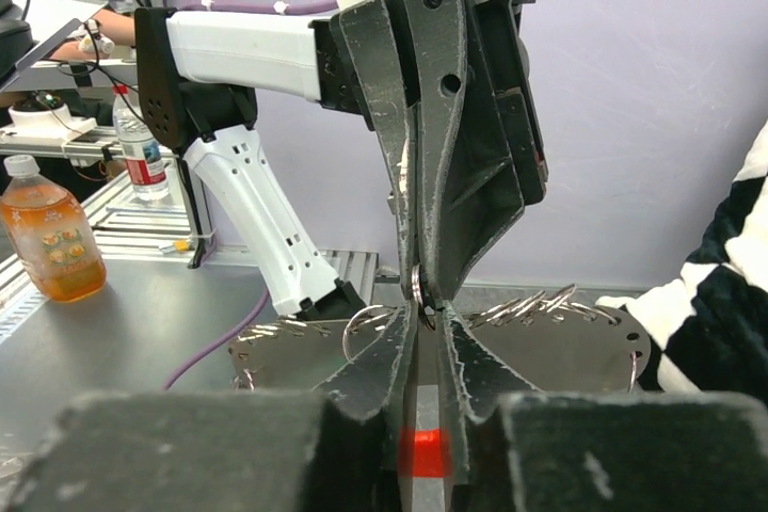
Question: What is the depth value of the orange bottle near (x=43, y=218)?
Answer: ~58.8 centimeters

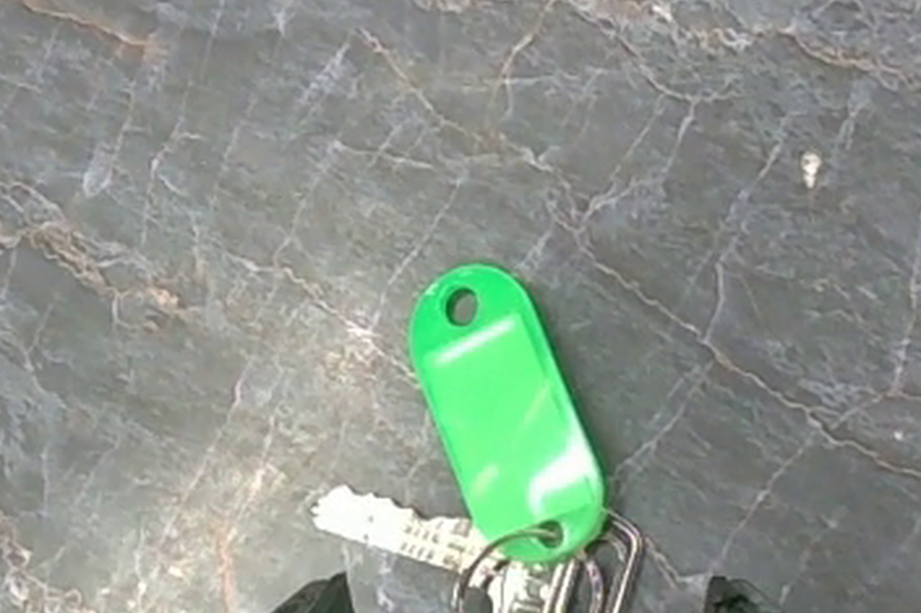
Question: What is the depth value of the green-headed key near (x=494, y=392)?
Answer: ~17.4 centimeters

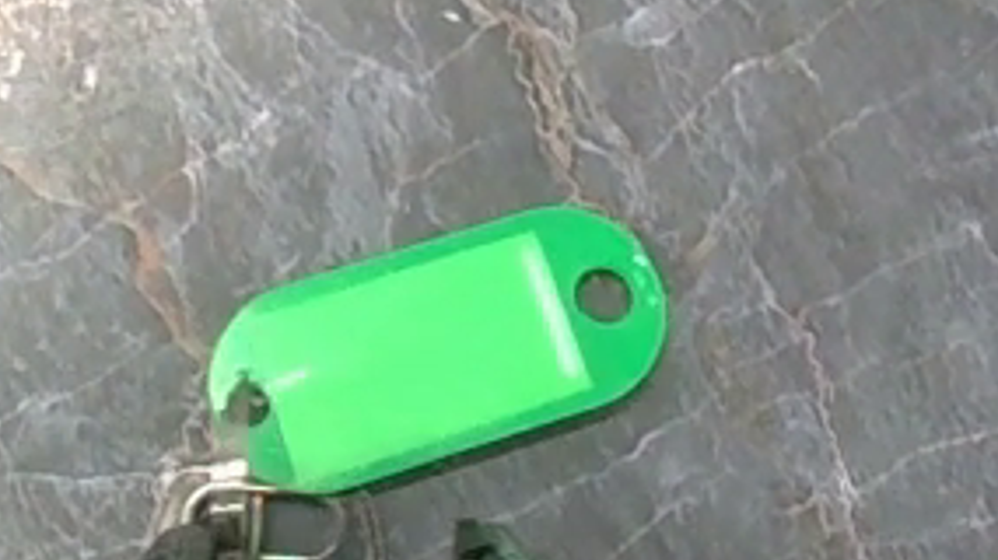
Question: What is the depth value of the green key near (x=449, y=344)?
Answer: ~15.7 centimeters

